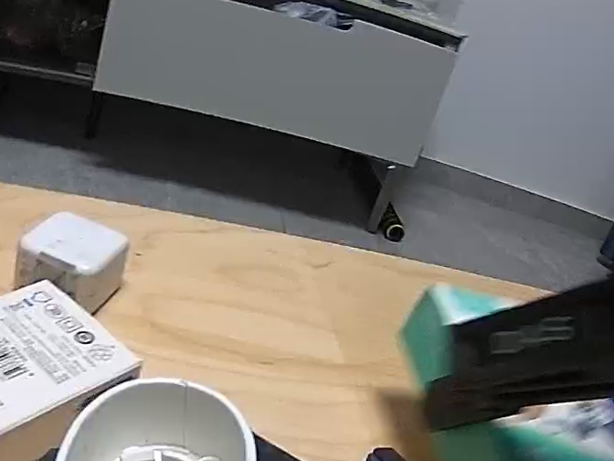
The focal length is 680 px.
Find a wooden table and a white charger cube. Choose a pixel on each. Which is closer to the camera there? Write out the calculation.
Wooden table: pixel (272, 313), depth ≈ 33.9 cm
White charger cube: pixel (72, 258), depth ≈ 28.2 cm
Comparison: 28.2 < 33.9
Closer to the camera: white charger cube
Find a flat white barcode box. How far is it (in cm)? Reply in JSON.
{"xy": [7, 391], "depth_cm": 21.4}
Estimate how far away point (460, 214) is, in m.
1.595
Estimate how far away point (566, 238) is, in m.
1.696
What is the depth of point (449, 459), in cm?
23.5
